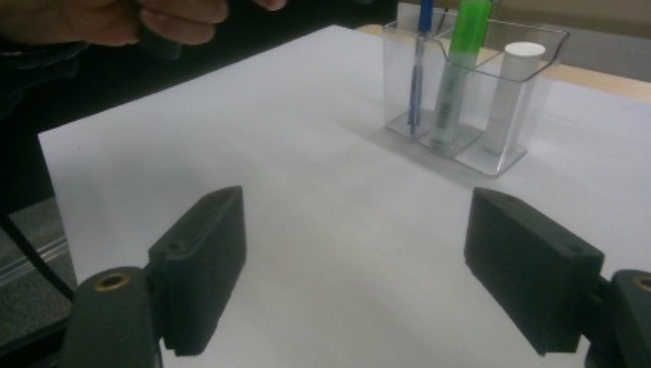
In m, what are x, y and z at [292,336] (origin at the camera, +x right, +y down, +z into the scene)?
(-0.019, 0.090, 0.197)

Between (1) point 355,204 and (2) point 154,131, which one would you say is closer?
(1) point 355,204

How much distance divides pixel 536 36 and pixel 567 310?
252 millimetres

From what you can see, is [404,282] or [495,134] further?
[495,134]

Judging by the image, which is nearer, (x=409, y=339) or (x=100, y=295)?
(x=100, y=295)

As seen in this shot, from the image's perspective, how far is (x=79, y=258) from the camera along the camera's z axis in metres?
0.26

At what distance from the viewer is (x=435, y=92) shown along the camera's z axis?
27.5 cm

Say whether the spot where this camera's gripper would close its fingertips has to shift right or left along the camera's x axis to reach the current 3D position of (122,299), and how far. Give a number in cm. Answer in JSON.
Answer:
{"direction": "left", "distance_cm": 4.5}

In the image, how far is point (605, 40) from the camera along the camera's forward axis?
1.78 metres

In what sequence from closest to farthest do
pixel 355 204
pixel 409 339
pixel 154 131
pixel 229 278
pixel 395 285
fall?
pixel 229 278 < pixel 409 339 < pixel 395 285 < pixel 355 204 < pixel 154 131

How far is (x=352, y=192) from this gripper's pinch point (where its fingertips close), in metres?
0.17

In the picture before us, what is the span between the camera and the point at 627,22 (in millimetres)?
1252

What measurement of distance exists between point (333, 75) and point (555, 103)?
0.26 metres

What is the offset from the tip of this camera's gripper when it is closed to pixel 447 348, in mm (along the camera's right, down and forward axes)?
(58, 84, 69)

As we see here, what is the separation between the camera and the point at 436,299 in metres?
0.20

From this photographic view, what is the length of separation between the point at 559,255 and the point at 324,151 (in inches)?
10.86

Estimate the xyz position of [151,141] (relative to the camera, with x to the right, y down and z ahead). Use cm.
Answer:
(-20.0, -4.8, 38.2)

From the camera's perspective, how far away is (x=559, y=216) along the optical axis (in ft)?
0.79

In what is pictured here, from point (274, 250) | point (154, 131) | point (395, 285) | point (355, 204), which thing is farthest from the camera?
point (154, 131)

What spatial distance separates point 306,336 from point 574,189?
0.23 meters

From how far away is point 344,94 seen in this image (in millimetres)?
417

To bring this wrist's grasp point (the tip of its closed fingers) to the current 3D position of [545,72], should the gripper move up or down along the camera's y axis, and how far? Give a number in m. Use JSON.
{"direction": "up", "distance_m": 0.085}

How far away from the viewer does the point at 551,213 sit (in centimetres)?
24.3

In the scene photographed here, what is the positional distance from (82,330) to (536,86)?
27.7cm

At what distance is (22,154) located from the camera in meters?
1.02

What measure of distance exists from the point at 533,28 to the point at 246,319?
0.958ft

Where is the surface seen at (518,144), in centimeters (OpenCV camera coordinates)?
(15.8, -3.2, 27.1)
